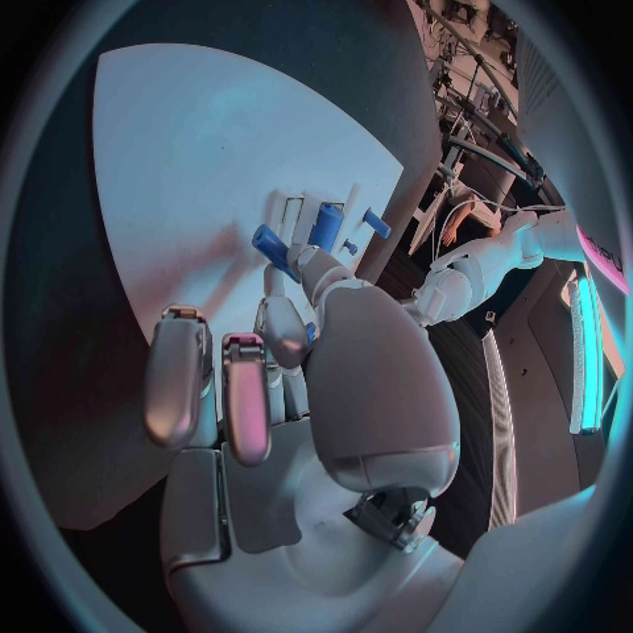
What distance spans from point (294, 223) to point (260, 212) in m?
0.031

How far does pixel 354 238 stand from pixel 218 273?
213 mm

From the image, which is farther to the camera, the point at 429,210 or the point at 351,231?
the point at 429,210

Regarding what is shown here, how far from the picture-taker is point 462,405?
46.06 inches

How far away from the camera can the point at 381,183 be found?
0.238 meters

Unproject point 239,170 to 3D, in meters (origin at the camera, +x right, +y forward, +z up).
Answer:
(-0.045, 0.091, 0.072)

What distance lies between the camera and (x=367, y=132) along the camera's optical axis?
0.487ft

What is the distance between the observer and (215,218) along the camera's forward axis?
0.098 m

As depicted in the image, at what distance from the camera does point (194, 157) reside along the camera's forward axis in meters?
0.066

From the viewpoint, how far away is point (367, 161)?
179 millimetres

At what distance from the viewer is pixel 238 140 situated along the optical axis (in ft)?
0.255

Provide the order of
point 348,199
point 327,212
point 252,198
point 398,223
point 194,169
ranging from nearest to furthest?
point 194,169 < point 252,198 < point 327,212 < point 348,199 < point 398,223

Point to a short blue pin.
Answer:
(273, 247)

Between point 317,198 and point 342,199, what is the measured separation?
6.6 cm

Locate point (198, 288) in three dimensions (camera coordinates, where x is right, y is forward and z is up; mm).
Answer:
(-85, 117, 17)

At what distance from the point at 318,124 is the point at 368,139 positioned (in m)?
0.088

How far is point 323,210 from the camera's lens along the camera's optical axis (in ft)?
0.471

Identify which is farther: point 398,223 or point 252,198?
point 398,223
